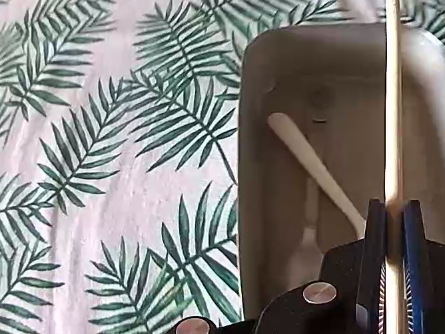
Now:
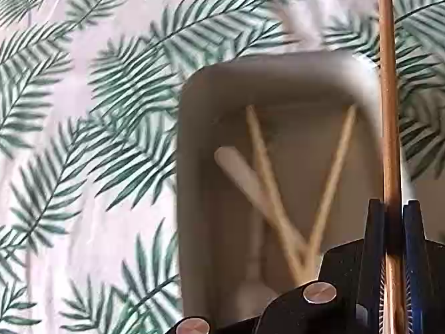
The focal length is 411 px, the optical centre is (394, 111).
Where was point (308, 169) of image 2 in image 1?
[365, 141]
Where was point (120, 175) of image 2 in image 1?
[164, 136]
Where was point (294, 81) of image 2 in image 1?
[356, 52]
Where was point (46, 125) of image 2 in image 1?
[84, 82]
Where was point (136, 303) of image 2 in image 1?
[174, 267]
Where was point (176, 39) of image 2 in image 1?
[228, 8]
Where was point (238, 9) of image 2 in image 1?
out of view
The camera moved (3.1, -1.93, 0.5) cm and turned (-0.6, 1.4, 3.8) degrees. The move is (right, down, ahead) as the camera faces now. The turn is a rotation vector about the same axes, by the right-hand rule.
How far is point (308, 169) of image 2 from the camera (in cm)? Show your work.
In image 1: (365, 141)
Lens distortion: small
Without the rotation = (365, 141) rotated by (0.6, -1.4, -3.8) degrees = (357, 139)
Disparity in x = 357 − 308 = 49 px
Pixels from centre = 357 − 394 = -37 px
Depth = (focal length × move right − pixels from centre × move ahead) ÷ disparity = (411 × 3.1 − (-37) × 0.5) ÷ 49 = (1274.1 − (-18.5)) ÷ 49 = 1292.6 ÷ 49 = 26.4 cm
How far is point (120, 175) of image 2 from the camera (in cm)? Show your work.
In image 1: (164, 136)
Lens distortion: too large to triangulate
Depth ≈ 23.4 cm
